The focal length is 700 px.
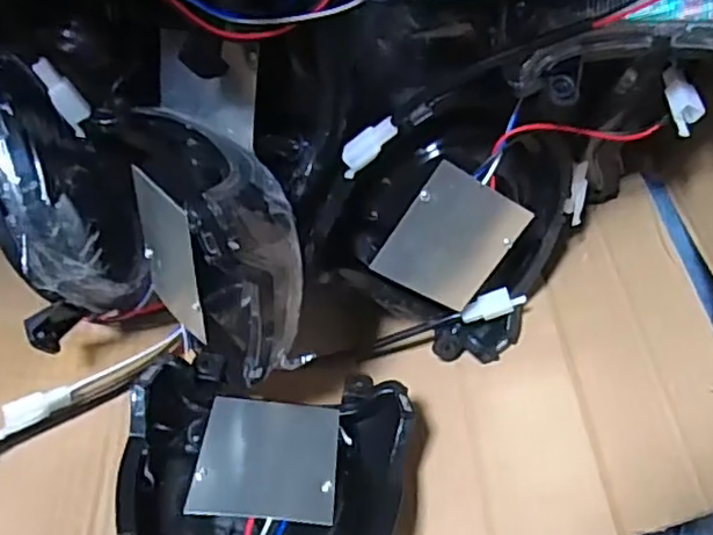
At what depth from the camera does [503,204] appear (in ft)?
1.179

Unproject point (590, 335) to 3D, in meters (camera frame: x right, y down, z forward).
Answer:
(0.135, 0.039, 0.383)

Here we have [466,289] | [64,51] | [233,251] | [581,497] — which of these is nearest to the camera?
[233,251]

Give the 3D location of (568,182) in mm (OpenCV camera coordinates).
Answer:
(118, -47, 373)

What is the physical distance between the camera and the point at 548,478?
354 millimetres

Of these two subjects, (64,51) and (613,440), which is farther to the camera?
(64,51)

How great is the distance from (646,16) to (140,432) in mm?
296

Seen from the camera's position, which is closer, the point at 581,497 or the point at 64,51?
the point at 581,497

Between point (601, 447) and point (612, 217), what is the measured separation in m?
0.142

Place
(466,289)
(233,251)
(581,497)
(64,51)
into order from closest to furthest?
(233,251), (581,497), (466,289), (64,51)

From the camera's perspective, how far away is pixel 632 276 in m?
0.382

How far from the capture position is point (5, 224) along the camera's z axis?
0.340 m

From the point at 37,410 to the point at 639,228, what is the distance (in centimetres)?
33.8

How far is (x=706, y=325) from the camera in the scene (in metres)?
0.335

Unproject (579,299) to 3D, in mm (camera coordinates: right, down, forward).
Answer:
(133, 19, 399)

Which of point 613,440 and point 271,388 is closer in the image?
point 613,440

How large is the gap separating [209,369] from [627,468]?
22.2 cm

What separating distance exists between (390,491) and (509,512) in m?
0.065

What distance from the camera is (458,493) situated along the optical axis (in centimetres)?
36.7

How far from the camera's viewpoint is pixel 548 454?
361mm

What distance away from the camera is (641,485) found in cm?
32.3

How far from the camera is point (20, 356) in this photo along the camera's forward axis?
400mm

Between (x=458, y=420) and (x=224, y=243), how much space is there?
0.603 feet
